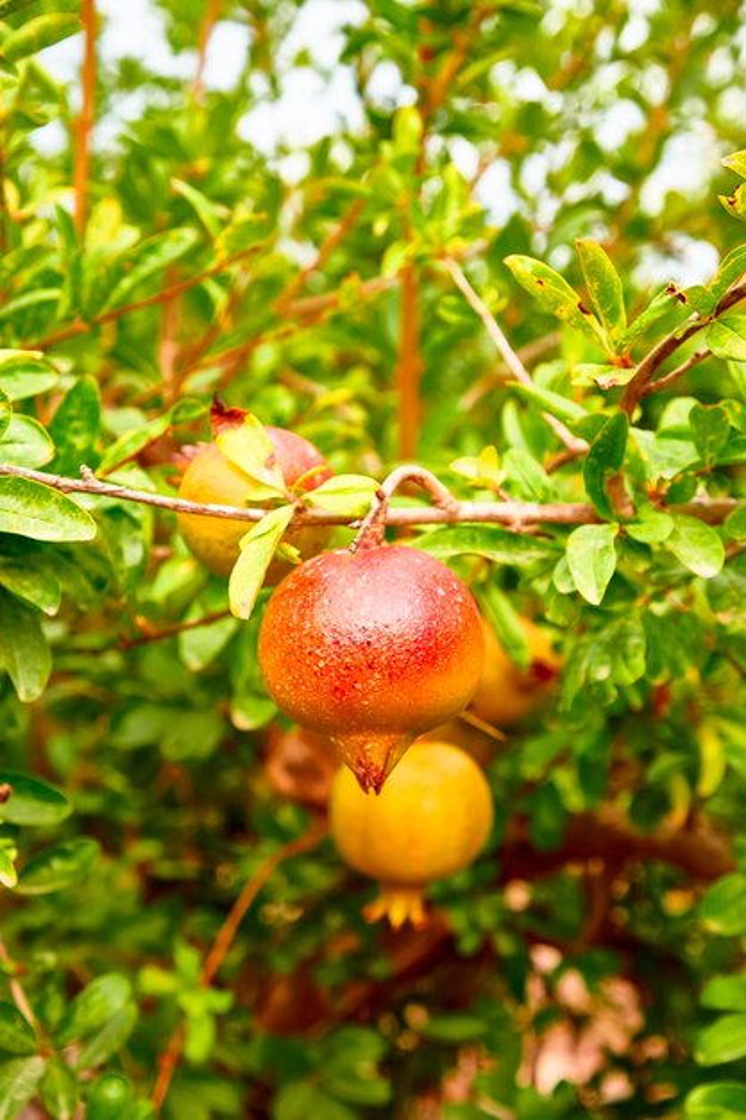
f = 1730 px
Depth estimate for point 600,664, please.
0.585 metres

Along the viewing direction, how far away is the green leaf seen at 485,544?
0.571 metres

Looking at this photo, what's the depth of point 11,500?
0.517 metres

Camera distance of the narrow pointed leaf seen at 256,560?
0.496 metres

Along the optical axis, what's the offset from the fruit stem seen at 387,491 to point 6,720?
0.129 metres

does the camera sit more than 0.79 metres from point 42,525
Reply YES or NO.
NO

